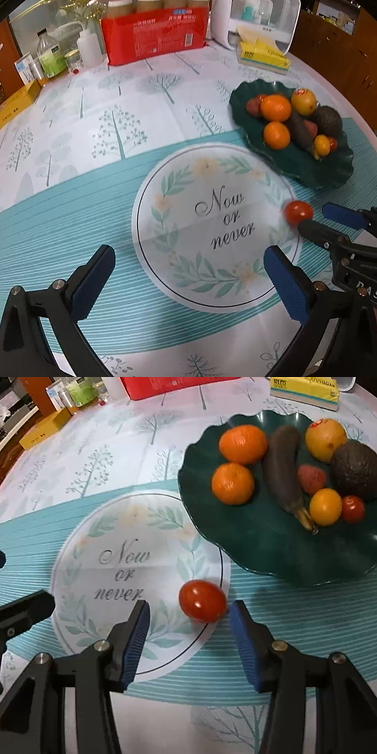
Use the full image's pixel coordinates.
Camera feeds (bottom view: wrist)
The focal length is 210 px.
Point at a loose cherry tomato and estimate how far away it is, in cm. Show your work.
Location: (203, 601)
Opposite edges: (179, 601), (226, 601)
Size in the image = 226 - 179 = 47 px
Physical size ~ 3.4 cm
Depth = focal length * physical size / size in the image = 210 * 3.4 / 47 = 15.2 cm
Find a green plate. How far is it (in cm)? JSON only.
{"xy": [275, 551], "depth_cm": 15.8}
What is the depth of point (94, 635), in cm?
17.0
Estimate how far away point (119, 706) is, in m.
0.135
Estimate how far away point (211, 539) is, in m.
0.159
